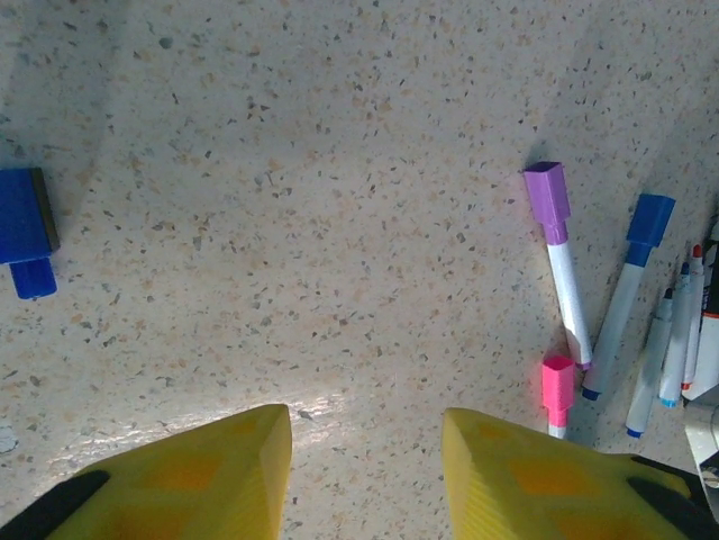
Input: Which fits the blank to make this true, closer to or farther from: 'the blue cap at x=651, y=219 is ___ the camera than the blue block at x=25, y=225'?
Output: Farther from.
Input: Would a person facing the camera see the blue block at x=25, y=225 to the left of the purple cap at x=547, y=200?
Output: No.
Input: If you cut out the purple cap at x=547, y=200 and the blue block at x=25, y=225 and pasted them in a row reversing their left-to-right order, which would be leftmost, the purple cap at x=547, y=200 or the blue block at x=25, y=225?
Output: The purple cap.
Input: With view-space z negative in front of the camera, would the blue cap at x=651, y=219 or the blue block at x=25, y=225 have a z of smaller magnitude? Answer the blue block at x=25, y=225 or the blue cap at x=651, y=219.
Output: The blue block.
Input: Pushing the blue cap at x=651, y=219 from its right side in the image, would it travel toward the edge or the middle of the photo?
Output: The middle.
